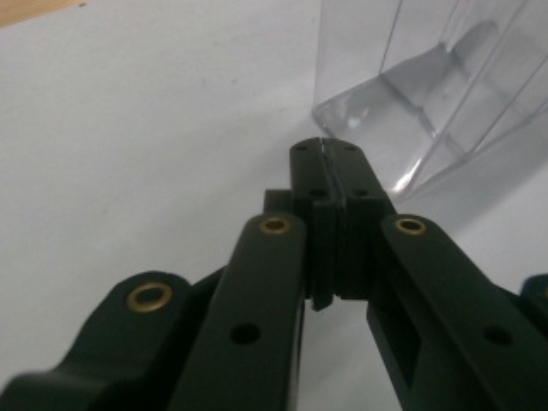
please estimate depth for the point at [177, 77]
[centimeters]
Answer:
18.0
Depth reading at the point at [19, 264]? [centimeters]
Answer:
13.6
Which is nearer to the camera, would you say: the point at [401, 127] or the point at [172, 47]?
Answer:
point at [401, 127]
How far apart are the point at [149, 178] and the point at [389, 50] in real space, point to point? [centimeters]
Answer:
13.3
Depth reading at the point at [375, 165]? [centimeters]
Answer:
15.3
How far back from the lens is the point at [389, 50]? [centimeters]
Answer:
18.6
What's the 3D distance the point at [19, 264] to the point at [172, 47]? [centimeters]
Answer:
12.1
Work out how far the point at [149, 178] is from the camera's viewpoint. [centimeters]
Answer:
15.2
